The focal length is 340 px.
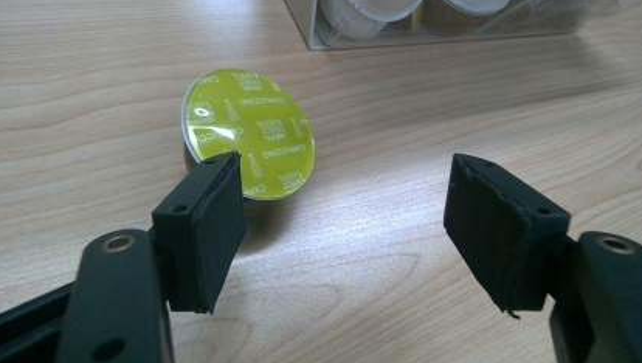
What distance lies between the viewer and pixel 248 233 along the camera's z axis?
0.14 metres

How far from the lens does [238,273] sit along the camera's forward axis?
5.12 inches

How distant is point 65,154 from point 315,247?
0.11 m

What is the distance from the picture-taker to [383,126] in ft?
0.62

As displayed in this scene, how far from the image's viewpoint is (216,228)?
0.268 feet

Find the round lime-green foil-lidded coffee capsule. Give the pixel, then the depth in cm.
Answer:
[248,132], 12.2 cm

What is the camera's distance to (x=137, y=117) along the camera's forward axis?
6.27 inches

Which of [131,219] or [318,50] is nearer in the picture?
[131,219]

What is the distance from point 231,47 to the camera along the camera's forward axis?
0.20 m

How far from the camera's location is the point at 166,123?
16.0cm

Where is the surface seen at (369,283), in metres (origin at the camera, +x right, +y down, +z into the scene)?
(0.020, 0.042, 0.138)

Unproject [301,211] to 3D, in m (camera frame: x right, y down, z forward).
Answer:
(-0.009, 0.013, 0.150)

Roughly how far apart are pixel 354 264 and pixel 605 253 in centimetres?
9.1

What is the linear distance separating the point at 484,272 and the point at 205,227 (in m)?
0.07

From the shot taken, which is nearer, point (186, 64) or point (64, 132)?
point (64, 132)

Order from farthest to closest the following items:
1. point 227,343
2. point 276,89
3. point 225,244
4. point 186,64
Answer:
point 186,64 > point 276,89 > point 227,343 > point 225,244

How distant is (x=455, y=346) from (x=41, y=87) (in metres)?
0.21

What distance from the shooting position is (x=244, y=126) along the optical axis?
0.399ft
